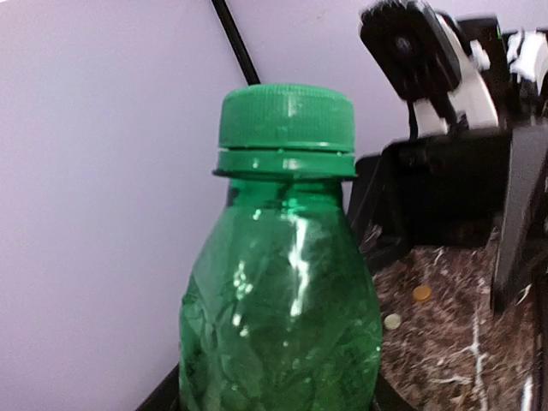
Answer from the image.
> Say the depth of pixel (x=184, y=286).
Somewhere near 688 mm.
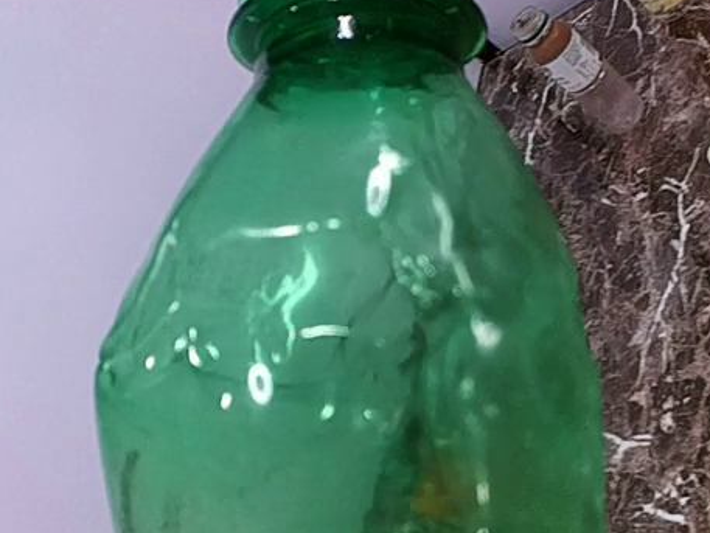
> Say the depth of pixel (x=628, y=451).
Somewhere near 363 mm.
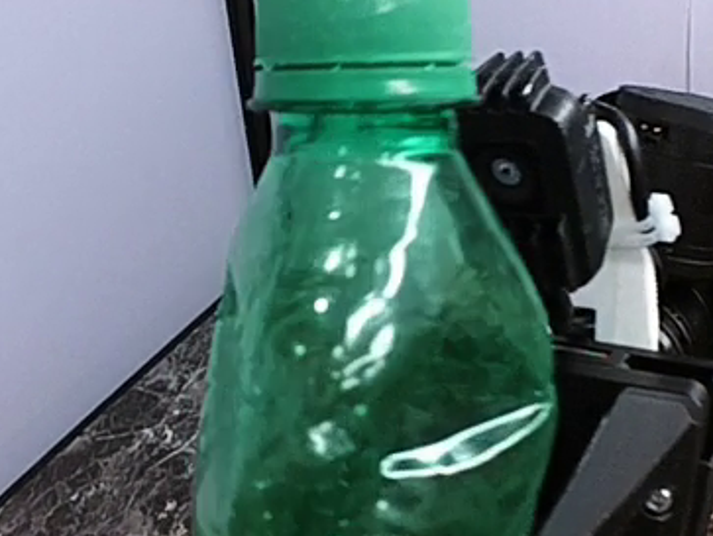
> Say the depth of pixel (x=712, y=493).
Somewhere near 162 mm.
